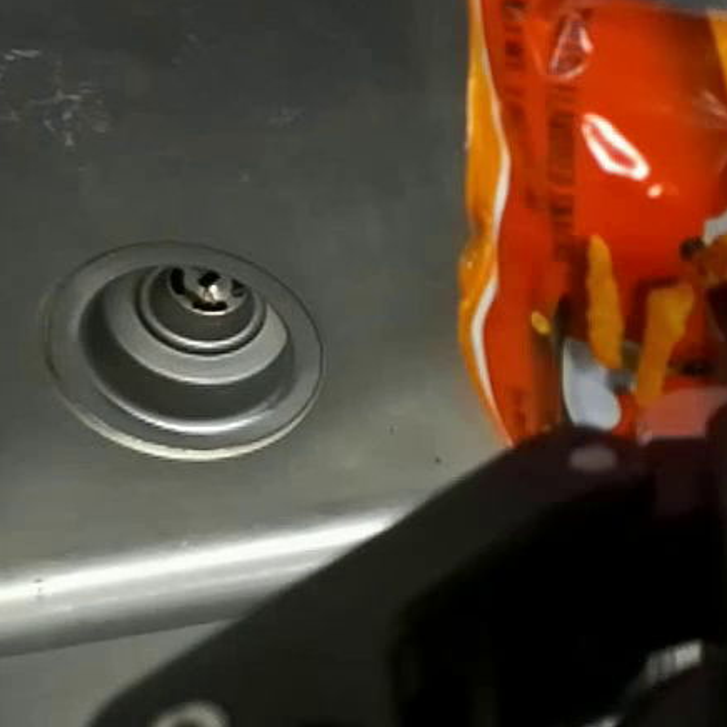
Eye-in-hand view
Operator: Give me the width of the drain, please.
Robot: About 4.5 inches, judging by the image.
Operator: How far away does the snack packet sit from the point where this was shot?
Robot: Its depth is about 6.0 inches.
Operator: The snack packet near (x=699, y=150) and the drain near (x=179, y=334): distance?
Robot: Just about 17.1 inches.
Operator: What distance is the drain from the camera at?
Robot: I'd say 21.4 inches.
